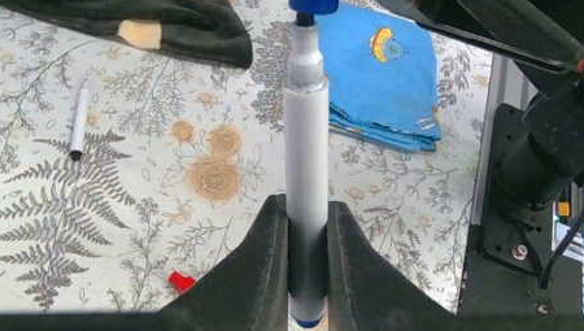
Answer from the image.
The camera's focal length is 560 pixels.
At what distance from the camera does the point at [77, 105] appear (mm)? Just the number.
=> 492
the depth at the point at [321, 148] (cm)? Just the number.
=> 11.4
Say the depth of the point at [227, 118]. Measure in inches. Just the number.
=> 20.7
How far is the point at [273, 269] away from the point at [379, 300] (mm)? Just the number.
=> 22
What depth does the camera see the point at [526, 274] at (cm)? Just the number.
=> 50.5
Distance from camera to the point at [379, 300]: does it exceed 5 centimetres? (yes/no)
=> yes
